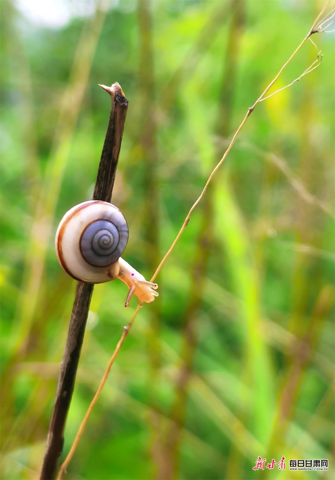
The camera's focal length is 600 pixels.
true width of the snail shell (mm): 15
